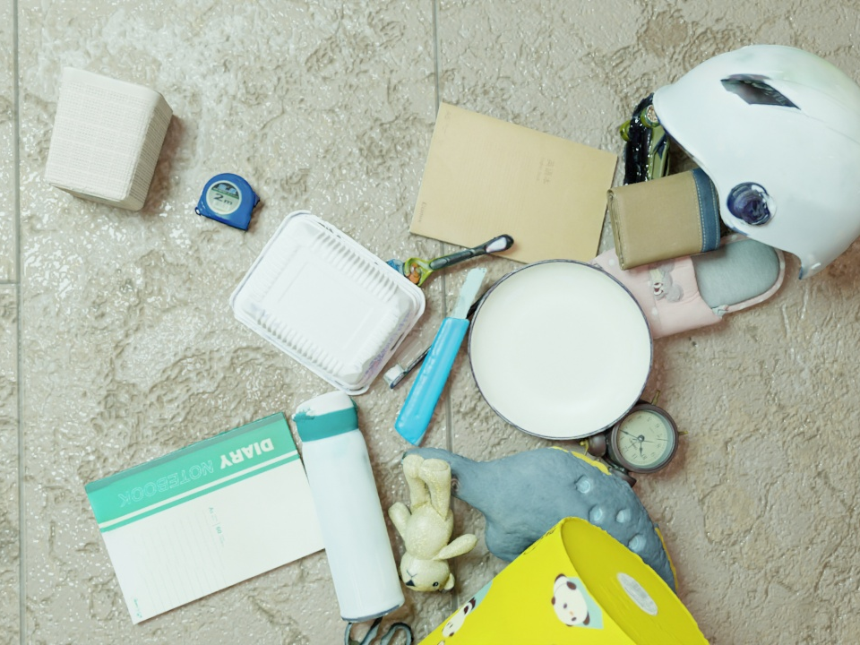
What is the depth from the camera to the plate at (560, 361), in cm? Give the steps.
Edges: (467, 349), (652, 349)
True size parallel to the image plane: about 19.7 cm
Size in pixels = 652 - 467 = 185 px
Focal length: about 820 px
Depth = focal length * true size / size in pixels = 820 * 19.7 / 185 = 87.3 cm
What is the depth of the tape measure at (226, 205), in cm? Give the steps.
Edges: (202, 188), (254, 208)
True size parallel to the image plane: about 5.7 cm
Size in pixels = sqrt((254 - 202)^2 + (208 - 188)^2) = 56 px
Depth = focal length * true size / size in pixels = 820 * 5.7 / 56 = 83.5 cm
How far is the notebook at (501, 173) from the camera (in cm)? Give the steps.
Edges: (423, 169), (605, 217)
True size parallel to the image plane: about 20.8 cm
Size in pixels = sqrt((605 - 423)^2 + (217 - 169)^2) = 188 px
Depth = focal length * true size / size in pixels = 820 * 20.8 / 188 = 90.7 cm
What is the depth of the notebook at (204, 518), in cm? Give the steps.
Edges: (109, 555), (307, 478)
True size parallel to the image plane: about 21.7 cm
Size in pixels = sqrt((307 - 109)^2 + (555 - 478)^2) = 212 px
Depth = focal length * true size / size in pixels = 820 * 21.7 / 212 = 83.9 cm
